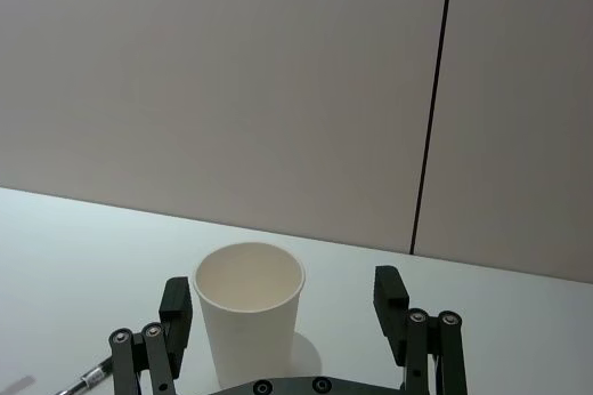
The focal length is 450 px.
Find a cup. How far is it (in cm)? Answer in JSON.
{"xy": [248, 283], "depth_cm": 40.2}
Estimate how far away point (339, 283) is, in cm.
52.1
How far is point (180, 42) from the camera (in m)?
0.54
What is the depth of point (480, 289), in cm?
51.1
